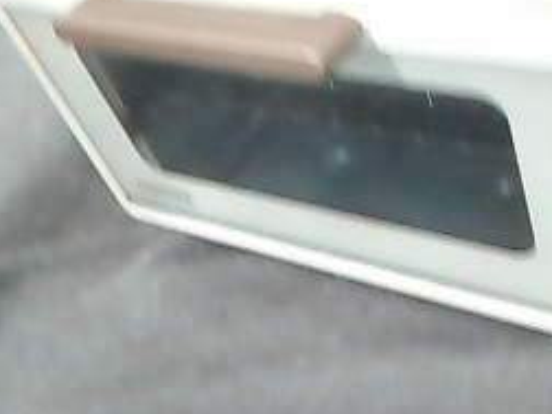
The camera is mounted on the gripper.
Jaw opening for the handle located at x=285, y=44?
Options: 5.3 centimeters | 2.5 centimeters
2.5 centimeters
